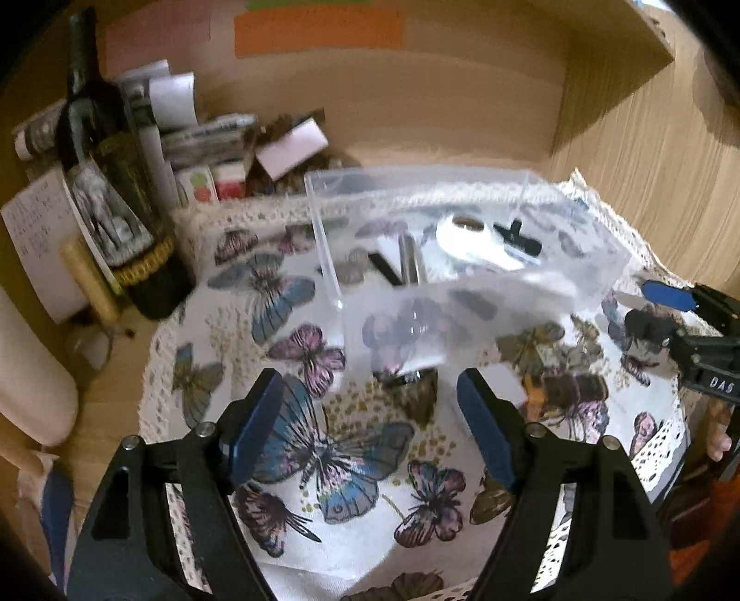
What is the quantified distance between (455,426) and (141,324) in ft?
0.92

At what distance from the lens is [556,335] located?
0.658 feet

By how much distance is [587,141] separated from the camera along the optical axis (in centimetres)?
31.8

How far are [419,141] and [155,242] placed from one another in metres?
0.36

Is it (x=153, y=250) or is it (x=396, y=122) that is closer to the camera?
(x=153, y=250)

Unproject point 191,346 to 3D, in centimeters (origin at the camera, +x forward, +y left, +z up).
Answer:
(18.3, 13.6, -3.7)

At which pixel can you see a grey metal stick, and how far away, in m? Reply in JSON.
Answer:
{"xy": [410, 264], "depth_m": 0.238}

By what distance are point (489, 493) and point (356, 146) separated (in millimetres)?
395

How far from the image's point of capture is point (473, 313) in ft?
0.52

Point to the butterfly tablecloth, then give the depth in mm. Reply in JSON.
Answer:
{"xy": [324, 463], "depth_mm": 136}

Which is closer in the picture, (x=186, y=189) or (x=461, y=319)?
(x=461, y=319)

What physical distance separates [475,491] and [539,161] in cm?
54.7

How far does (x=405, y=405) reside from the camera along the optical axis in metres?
0.16

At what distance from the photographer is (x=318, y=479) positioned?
129mm

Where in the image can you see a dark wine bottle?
(111, 185)

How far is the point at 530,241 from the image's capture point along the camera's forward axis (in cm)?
27.0

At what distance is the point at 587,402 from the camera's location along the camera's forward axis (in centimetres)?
15.5

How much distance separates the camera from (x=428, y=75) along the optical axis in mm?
289

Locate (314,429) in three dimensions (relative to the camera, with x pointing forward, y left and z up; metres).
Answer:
(0.150, 0.032, -0.076)

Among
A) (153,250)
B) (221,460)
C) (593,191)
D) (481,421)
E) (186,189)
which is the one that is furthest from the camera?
(593,191)

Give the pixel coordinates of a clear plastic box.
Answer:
(578, 259)
